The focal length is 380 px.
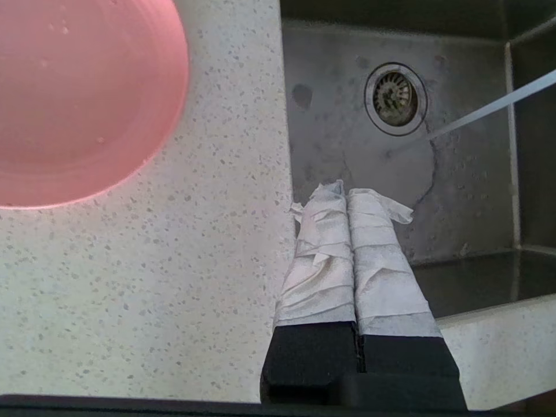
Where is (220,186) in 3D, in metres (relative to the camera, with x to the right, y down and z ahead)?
(-0.044, -0.017, 0.302)

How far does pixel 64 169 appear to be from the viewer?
0.259 metres

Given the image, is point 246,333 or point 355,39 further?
point 355,39

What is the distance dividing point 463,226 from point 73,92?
0.595 meters

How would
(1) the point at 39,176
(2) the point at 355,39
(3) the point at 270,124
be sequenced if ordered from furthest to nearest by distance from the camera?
(2) the point at 355,39, (3) the point at 270,124, (1) the point at 39,176

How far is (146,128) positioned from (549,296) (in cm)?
45.2

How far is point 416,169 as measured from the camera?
1.993 ft

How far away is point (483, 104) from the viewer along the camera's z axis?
644 mm

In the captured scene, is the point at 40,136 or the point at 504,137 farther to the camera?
the point at 504,137

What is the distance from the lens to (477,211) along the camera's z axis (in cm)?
63.4

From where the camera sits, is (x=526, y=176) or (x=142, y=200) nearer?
(x=142, y=200)

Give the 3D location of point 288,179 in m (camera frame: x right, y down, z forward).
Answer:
(0.010, -0.025, 0.318)

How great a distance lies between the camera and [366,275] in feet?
0.276

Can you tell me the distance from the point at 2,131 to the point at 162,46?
0.118m

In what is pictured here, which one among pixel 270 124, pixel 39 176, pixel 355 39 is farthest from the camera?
pixel 355 39

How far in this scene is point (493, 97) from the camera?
64.9 centimetres

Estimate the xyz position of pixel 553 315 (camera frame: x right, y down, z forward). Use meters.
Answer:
(0.310, 0.121, 0.394)

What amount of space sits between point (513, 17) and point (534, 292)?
441mm

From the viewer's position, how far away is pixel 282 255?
1.032 ft

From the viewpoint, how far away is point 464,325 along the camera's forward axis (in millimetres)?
363

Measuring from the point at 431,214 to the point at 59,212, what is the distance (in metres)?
0.531

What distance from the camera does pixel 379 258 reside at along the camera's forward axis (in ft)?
0.289

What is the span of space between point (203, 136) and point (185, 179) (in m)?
0.036
